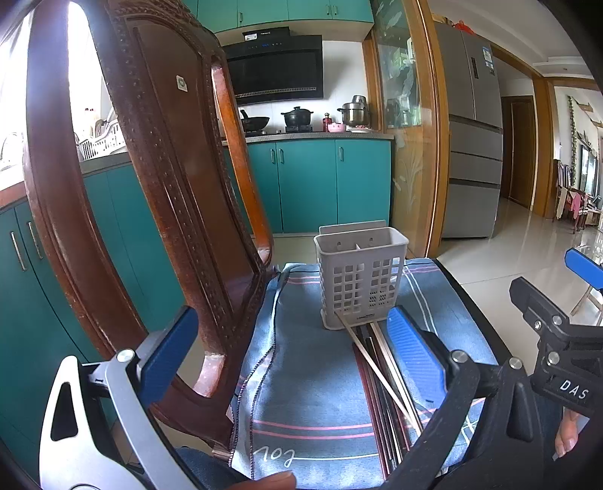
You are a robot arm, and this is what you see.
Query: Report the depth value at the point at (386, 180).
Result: around 153.1 cm
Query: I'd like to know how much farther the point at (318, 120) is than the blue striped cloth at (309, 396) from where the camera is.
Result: around 156.3 cm
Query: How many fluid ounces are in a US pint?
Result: There are 16 US fluid ounces in a US pint.
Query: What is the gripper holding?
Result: Nothing
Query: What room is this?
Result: A kitchen with teal cabinets
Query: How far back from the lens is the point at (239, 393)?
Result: around 25.7 cm
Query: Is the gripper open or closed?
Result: The gripper is open.
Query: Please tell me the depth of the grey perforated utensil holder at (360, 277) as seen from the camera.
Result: around 33.8 cm
